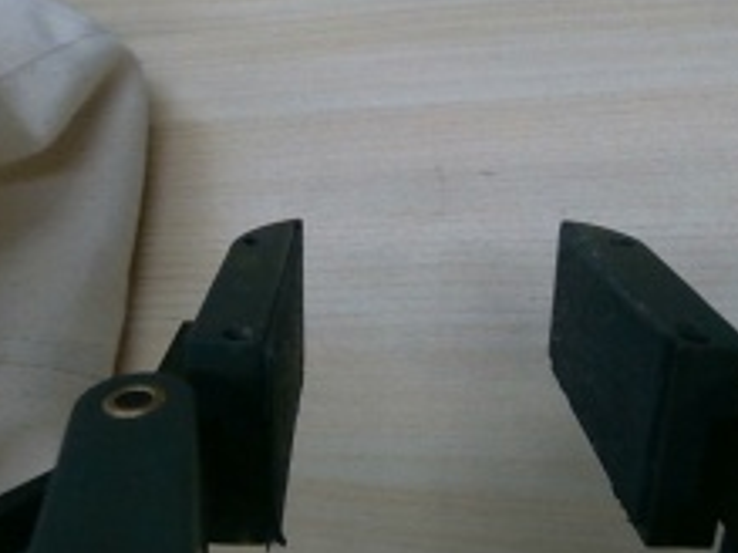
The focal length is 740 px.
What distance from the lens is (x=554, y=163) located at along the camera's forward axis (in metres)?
0.15

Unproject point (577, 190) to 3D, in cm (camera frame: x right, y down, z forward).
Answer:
(4.2, -1.7, 14.7)

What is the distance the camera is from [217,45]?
18.2 cm

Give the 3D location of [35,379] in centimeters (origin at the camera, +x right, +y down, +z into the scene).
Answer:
(-5.8, 1.8, 12.8)

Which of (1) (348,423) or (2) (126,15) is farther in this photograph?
(2) (126,15)

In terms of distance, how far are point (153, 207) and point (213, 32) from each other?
5.0cm

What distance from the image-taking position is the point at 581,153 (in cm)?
14.9

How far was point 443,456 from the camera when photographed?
5.33 inches

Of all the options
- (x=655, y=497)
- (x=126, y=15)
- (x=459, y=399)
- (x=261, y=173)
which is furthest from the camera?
(x=126, y=15)

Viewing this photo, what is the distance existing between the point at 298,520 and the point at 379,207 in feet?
0.21

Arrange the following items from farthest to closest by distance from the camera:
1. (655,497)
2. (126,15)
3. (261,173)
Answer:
(126,15)
(261,173)
(655,497)

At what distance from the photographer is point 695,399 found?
7.1 centimetres

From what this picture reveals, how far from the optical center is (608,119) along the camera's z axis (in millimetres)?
150

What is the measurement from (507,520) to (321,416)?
39 mm

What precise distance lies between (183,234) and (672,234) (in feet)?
0.34

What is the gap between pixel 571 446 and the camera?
0.430 feet

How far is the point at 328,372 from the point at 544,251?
0.159 feet

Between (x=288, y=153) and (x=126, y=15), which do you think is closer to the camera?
(x=288, y=153)

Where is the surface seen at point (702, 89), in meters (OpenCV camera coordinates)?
(0.068, -0.038, 0.148)

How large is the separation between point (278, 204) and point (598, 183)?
0.223 feet

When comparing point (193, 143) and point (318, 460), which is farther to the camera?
point (193, 143)

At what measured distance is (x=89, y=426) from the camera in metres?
0.06

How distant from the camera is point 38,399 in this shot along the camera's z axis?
126 mm
